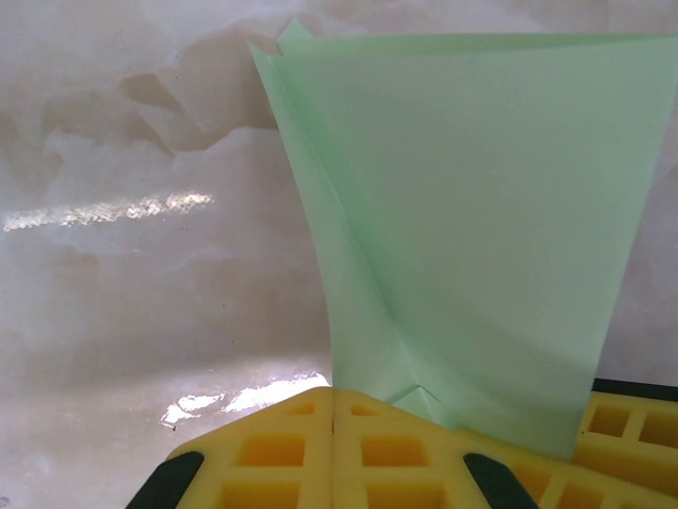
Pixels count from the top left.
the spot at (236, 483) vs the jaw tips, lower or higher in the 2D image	lower
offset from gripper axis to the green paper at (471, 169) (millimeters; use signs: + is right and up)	[27, 51]
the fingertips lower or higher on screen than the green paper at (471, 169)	lower
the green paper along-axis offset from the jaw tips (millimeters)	14
